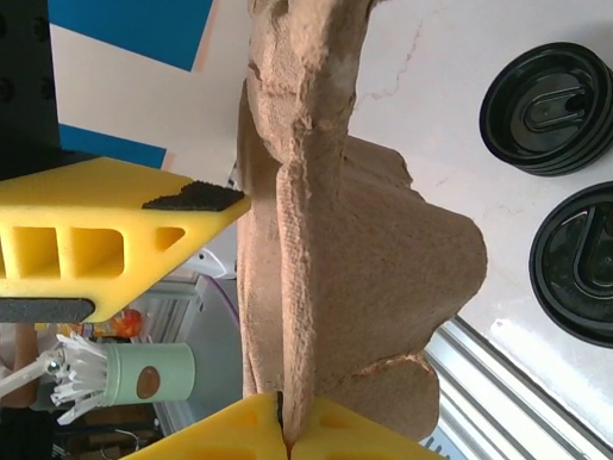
### Camera-to-surface at column 24, row 452 range? Round it.
around 243 cm

### What's the depth of the surface at column 533, row 324 in this frame? Round it.
around 39 cm

### Next: the surface at column 117, row 191 or the surface at column 261, row 448, which is closer to the camera?
the surface at column 261, row 448

### By what amount is the surface at column 214, row 141 deeper than the surface at column 223, row 190? Round it.
around 67 cm

### How much distance separates the camera from the surface at column 198, row 333? Round it.
around 84 cm

### Please compute the straight-line distance between the surface at column 214, row 141 and the surface at column 198, row 333. Round it.
around 34 cm

### how far apart the surface at column 24, row 452 and the surface at column 261, row 448
Round it.
around 307 cm

